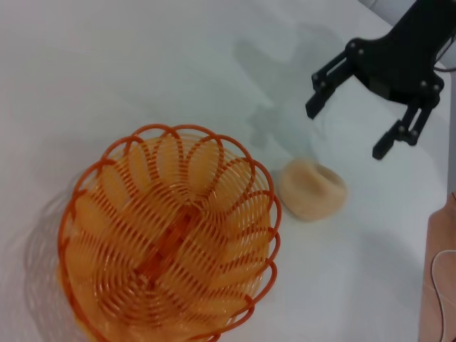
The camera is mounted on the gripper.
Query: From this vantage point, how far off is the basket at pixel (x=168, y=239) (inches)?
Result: 11.8
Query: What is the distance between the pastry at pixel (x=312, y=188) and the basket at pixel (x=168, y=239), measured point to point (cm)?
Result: 13.9
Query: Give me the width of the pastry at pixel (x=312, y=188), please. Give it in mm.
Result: 59
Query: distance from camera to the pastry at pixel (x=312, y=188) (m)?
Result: 0.371
